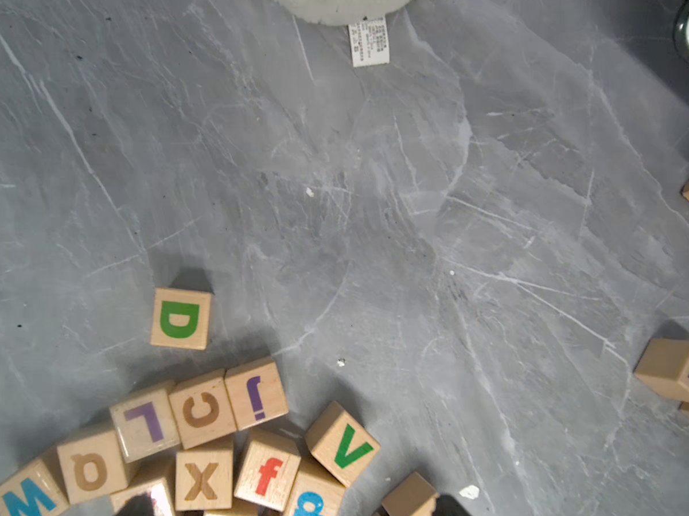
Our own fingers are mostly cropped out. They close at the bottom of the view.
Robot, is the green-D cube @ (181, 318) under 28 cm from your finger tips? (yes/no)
yes
